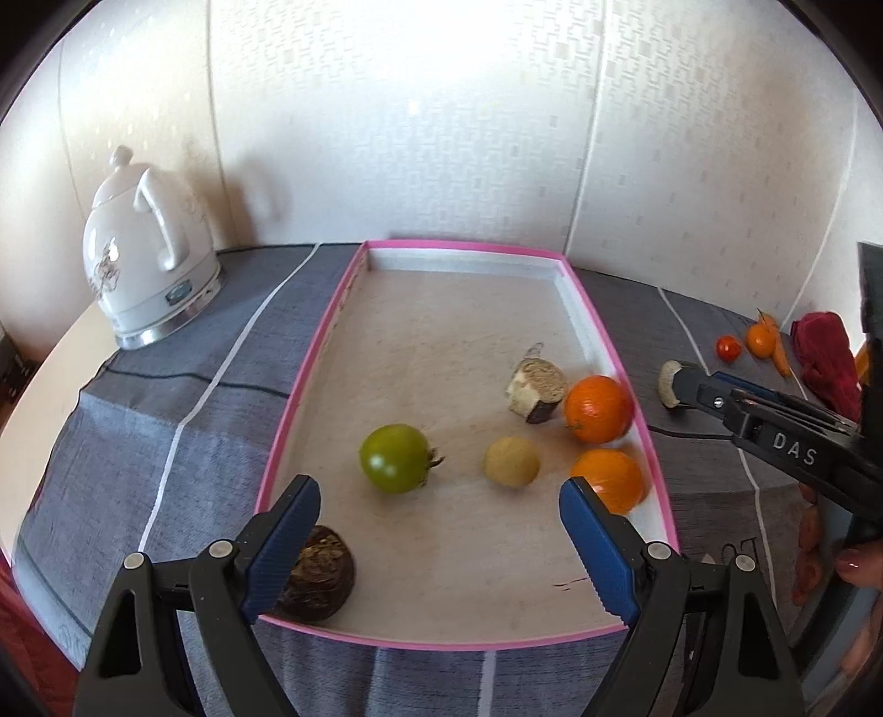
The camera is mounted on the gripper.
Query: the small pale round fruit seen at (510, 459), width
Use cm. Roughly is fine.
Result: 3 centimeters
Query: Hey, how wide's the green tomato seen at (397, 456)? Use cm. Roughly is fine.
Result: 3 centimeters
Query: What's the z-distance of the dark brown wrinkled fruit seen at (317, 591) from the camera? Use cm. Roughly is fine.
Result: 11 centimeters
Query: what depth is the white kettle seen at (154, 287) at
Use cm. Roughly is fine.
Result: 22 centimeters
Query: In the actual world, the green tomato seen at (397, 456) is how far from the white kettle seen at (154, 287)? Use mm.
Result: 276 millimeters
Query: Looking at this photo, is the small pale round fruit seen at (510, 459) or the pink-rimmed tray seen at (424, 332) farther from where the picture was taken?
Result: the pink-rimmed tray
